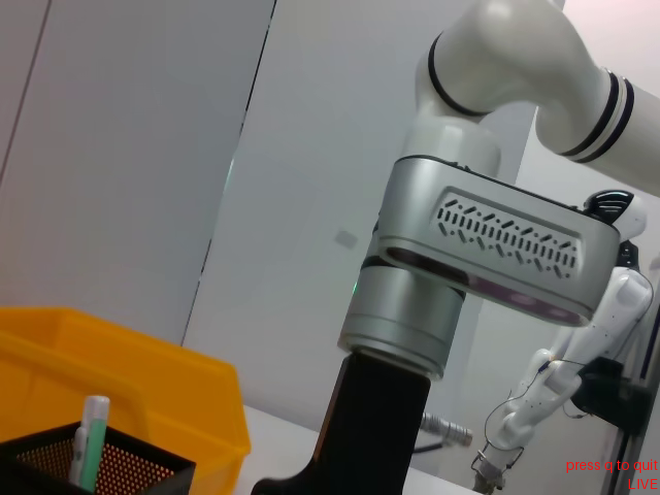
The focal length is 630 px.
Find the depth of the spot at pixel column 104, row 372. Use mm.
423 mm
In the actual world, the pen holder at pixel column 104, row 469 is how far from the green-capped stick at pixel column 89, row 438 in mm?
24 mm
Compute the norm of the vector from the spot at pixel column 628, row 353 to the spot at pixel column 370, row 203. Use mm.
1436 mm
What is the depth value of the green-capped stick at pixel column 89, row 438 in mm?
337 mm
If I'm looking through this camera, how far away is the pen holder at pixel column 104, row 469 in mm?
349 mm
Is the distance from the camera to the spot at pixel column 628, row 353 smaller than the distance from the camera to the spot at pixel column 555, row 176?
yes
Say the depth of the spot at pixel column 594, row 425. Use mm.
2559 mm
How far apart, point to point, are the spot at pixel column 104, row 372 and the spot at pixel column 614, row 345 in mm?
1776 mm
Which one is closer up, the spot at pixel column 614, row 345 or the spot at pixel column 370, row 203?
the spot at pixel column 370, row 203
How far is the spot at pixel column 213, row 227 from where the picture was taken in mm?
944 mm
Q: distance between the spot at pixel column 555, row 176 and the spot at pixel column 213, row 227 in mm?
2095 mm
